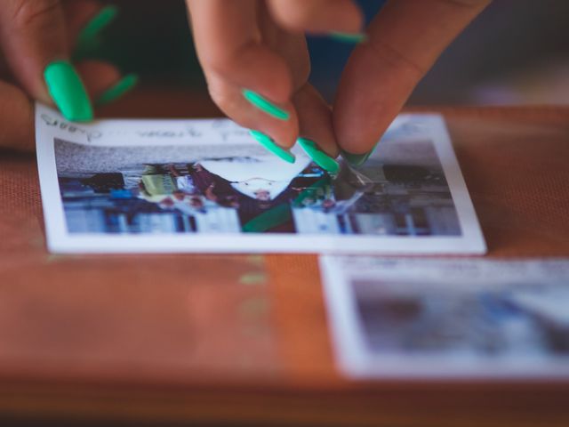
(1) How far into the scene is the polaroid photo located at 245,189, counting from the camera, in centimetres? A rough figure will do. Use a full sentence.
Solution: Looking through the camera, the polaroid photo located at 245,189 is about 25 centimetres away.
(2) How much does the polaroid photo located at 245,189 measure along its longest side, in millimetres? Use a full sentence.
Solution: In the real world, the longest dimension of the polaroid photo located at 245,189 is about 107 millimetres.
